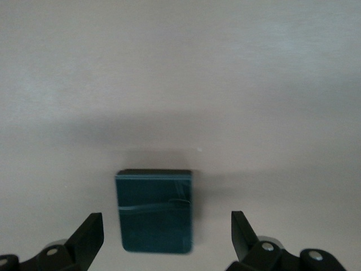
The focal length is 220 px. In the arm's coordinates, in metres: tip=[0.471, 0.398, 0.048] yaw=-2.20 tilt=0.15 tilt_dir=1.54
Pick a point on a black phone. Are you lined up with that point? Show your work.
Black phone: at (155, 212)
Going straight down, the gripper lands at: (173, 195)
Offset right in the picture ≈ -0.017 m
Offset up in the picture ≈ -0.017 m
Picture right, in the arm's axes = (cos(yaw), sin(yaw)) = (cos(-2.20), sin(-2.20)) = (-0.589, -0.808)
Picture up, in the arm's axes = (-sin(yaw), cos(yaw)) = (0.808, -0.589)
Move = offset right × picture right + offset up × picture up = -0.017 × (-0.589, -0.808) + (-0.017) × (0.808, -0.589) = (-0.004, 0.024) m
Target = tip + move = (0.471, 0.398) + (-0.004, 0.024) = (0.467, 0.422) m
Distance to move = √((-0.004)² + 0.024²) = 0.024 m
Lined up (within 0.02 m)? 0.024 ≥ 0.02, so no
